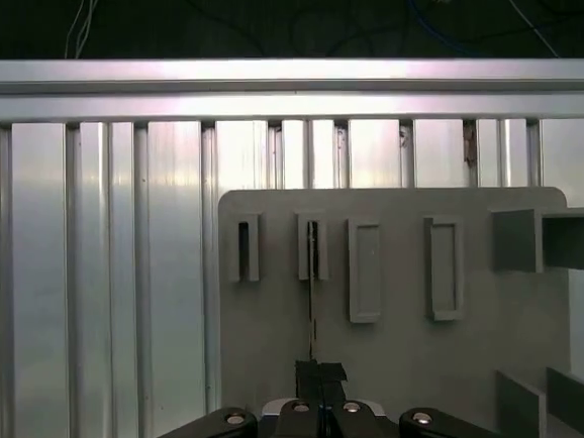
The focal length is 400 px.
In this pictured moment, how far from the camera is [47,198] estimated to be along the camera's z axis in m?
0.234

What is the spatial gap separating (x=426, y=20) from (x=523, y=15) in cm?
28.1

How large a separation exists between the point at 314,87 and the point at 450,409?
20.8cm

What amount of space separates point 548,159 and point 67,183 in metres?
0.293

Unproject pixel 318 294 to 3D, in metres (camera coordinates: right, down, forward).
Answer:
(0.015, 0.043, 0.231)

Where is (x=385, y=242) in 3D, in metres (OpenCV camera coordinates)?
(0.054, 0.014, 0.232)

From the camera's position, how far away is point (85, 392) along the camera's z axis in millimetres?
233

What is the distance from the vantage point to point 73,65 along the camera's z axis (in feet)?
0.773

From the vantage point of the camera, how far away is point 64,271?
233 millimetres

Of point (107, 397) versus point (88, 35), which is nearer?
point (107, 397)

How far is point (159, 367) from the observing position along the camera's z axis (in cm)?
23.4

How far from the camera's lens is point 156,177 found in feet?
0.782

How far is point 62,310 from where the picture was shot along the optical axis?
0.761ft

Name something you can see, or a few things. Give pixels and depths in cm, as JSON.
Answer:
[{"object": "ram", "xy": [312, 289], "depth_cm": 22.4}]

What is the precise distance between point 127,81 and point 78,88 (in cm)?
3.2

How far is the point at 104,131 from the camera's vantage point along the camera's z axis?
0.238m

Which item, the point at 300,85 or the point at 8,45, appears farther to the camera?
the point at 8,45
